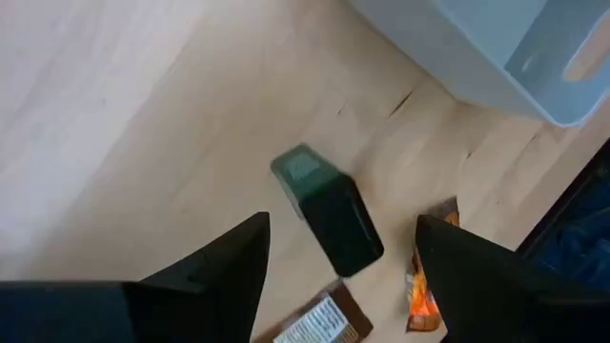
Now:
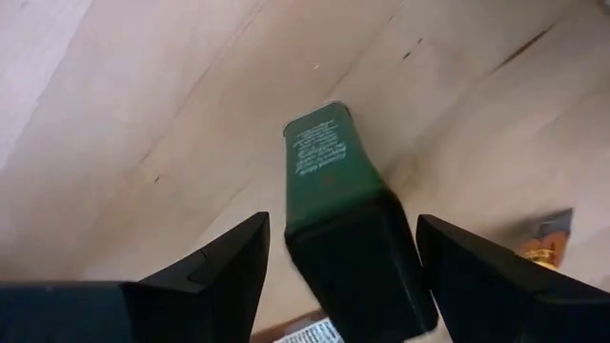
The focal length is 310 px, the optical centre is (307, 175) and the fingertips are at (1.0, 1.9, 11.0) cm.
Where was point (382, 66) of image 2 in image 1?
[327, 119]
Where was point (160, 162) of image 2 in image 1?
[183, 200]
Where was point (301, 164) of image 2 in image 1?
[294, 175]
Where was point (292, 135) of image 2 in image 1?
[280, 166]
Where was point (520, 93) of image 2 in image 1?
[406, 128]
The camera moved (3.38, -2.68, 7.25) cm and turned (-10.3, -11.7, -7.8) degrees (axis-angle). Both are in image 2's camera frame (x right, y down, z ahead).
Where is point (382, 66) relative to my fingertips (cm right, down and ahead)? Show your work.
Match in image 1: (327, 119)
Lens distortion: small
With the camera's turn undone = (327, 119) rotated by (10.3, 11.7, 7.8) degrees = (407, 64)
Parallax in x = 407 − 382 = 25 px
Pixels from centre = 407 − 307 = 100 px
Depth = (focal length × move right − pixels from centre × move ahead) ÷ parallax = (310 × 3.38 − 100 × 7.25) ÷ 25 = (1047.8 − 725) ÷ 25 = 322.8 ÷ 25 = 12.9 cm
Right of the camera = (x − centre x) × depth ÷ focal length = (382 − 307) × 12.9 ÷ 310 = 3.1 cm
Down from the camera = (y − centre y) × depth ÷ focal length = (66 − 175) × 12.9 ÷ 310 = -4.5 cm
Offset = (right, down, depth) − fingertips = (3.1, -4.5, 12.9) − (1.0, 1.9, 11.0) = (2.1, -6.4, 1.9) cm
Between the fingers? no
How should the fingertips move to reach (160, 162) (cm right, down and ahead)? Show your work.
Match in image 1: (183, 200)
Lens distortion: small
With the camera's turn undone = (183, 200) rotated by (10.3, 11.7, 7.8) degrees = (253, 132)
Parallax in x = 253 − 160 = 93 px
Pixels from centre = 253 − 307 = -54 px
Depth = (focal length × move right − pixels from centre × move ahead) ÷ parallax = (310 × 3.38 − (-54) × 7.25) ÷ 93 = (1047.8 − (-391.5)) ÷ 93 = 1439.3 ÷ 93 = 15.5 cm
Right of the camera = (x − centre x) × depth ÷ focal length = (160 − 307) × 15.5 ÷ 310 = -7.3 cm
Down from the camera = (y − centre y) × depth ÷ focal length = (162 − 175) × 15.5 ÷ 310 = -0.7 cm
Offset = (right, down, depth) − fingertips = (-7.3, -0.7, 15.5) − (1.0, 1.9, 11.0) = (-8.3, -2.6, 4.5) cm
Between the fingers? no
